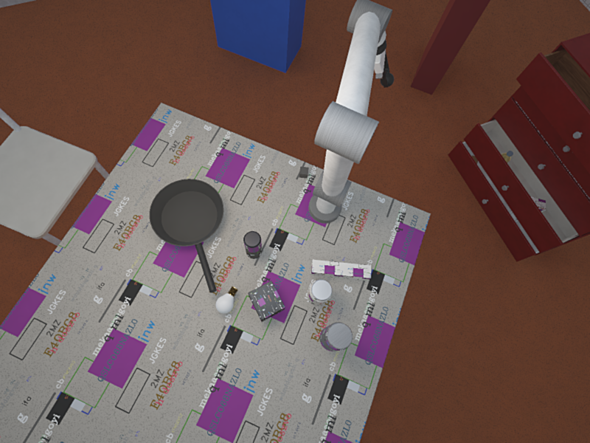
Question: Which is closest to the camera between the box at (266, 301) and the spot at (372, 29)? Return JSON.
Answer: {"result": "spot at (372, 29)"}

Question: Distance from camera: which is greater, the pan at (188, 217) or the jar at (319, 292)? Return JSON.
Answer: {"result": "pan"}

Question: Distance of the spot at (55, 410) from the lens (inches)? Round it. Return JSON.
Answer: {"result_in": 39}

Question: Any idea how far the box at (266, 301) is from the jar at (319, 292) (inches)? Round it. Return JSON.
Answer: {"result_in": 6}

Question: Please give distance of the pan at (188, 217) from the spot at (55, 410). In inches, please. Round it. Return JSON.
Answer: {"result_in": 26}

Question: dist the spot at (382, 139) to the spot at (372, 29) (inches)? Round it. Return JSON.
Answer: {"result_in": 58}

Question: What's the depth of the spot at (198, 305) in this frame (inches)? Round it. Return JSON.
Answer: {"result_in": 44}

